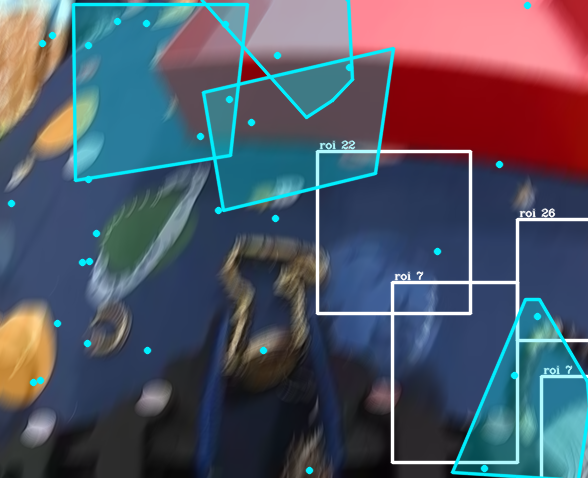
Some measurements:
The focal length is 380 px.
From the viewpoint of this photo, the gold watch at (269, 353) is 119 millimetres away.
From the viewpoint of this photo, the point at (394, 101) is 134 millimetres away.
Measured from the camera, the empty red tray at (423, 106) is 132 millimetres away.
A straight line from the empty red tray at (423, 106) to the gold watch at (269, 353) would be 103 millimetres long.
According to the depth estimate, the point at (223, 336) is 105 millimetres from the camera.
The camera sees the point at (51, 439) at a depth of 58 millimetres.
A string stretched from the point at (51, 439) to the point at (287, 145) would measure 148 millimetres.
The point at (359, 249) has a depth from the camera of 142 millimetres.
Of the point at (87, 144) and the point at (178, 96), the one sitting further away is the point at (87, 144).
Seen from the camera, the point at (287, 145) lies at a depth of 171 millimetres.
